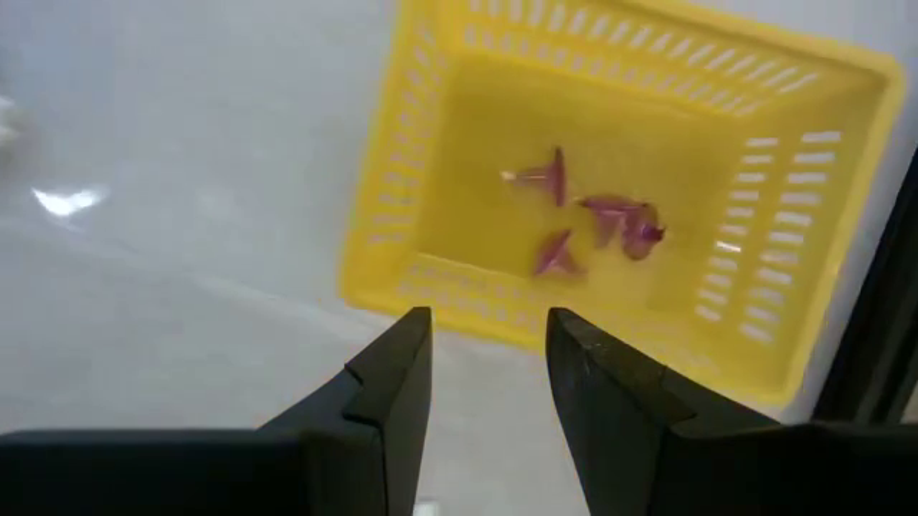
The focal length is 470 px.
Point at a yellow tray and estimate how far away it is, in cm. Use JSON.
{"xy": [429, 280], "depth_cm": 18.0}
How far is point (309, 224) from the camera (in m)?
0.20
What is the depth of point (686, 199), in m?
0.20
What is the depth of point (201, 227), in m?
0.21
